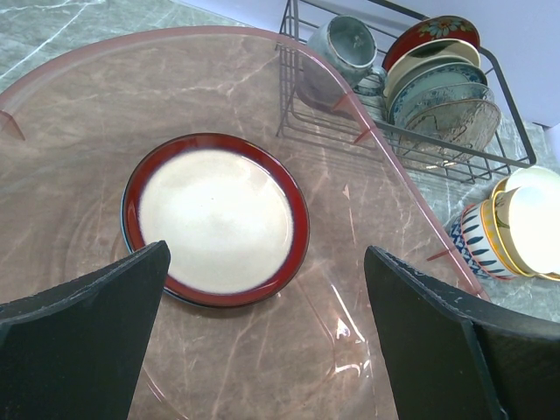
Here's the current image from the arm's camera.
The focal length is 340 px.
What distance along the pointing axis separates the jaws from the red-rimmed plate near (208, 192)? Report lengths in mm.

roughly 176 millimeters

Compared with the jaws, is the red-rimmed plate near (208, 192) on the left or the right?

left

